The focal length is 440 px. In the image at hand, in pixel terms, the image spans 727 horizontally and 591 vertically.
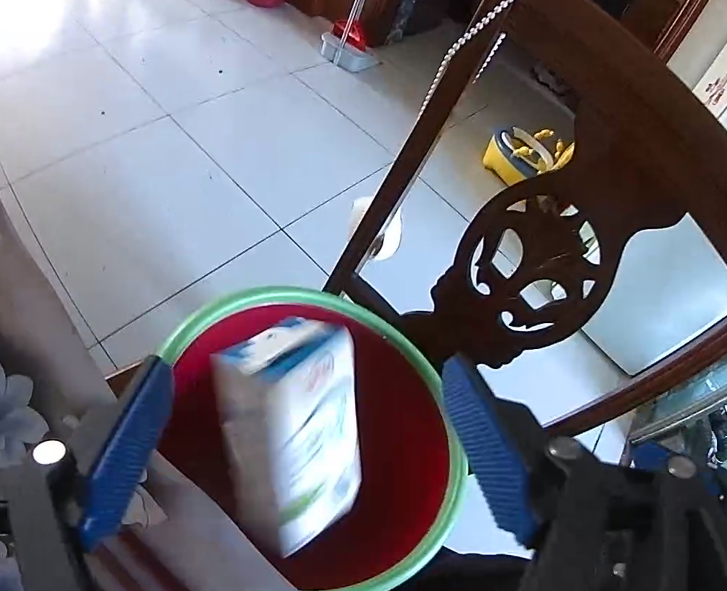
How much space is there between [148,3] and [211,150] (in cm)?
116.8

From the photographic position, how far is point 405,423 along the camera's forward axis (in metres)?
0.39

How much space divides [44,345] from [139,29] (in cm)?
193.9

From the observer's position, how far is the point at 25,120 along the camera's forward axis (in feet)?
3.52

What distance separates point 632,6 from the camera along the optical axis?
6.103 feet

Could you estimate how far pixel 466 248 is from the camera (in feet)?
1.58

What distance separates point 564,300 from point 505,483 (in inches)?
15.48

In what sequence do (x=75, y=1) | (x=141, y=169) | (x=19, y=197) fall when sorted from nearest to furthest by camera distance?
(x=19, y=197) < (x=141, y=169) < (x=75, y=1)

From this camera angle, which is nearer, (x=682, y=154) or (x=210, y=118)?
(x=682, y=154)

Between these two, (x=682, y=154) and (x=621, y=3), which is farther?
(x=621, y=3)

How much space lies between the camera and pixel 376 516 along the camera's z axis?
381mm

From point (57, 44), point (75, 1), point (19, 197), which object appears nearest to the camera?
point (19, 197)

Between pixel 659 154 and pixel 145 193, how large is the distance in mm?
1204

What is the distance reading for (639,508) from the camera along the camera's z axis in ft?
0.22

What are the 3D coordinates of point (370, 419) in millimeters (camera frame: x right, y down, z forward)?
(9, 124, 434)

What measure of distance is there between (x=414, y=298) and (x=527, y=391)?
459 millimetres

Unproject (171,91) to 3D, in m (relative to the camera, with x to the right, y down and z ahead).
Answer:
(-0.684, -0.728, 1.359)

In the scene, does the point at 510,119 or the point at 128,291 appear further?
the point at 510,119

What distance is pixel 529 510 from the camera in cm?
7.1

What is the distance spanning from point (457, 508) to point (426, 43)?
8.279 ft

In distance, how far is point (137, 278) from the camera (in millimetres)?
988

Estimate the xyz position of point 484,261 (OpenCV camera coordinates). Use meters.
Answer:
(0.134, -0.036, 0.473)

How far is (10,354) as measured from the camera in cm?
17.8
